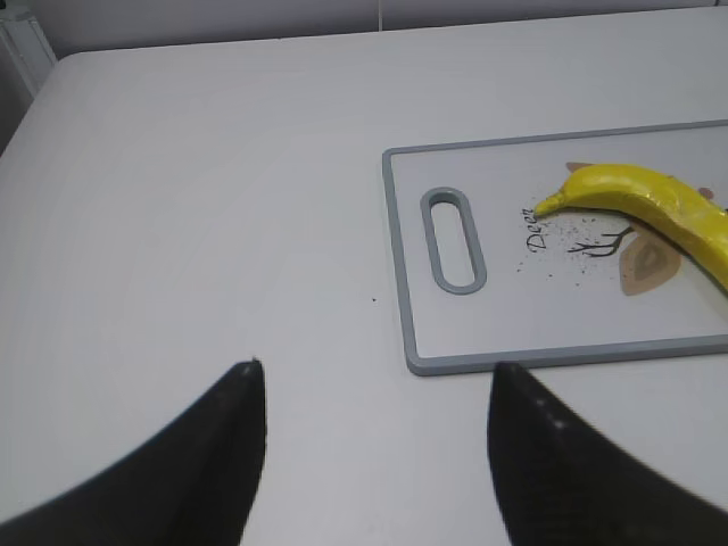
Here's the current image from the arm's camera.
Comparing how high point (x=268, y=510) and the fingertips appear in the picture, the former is lower.
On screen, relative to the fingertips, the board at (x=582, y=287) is higher.
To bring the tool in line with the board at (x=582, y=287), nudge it right.
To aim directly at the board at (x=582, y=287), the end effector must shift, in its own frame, down.
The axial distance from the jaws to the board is 270 millimetres.
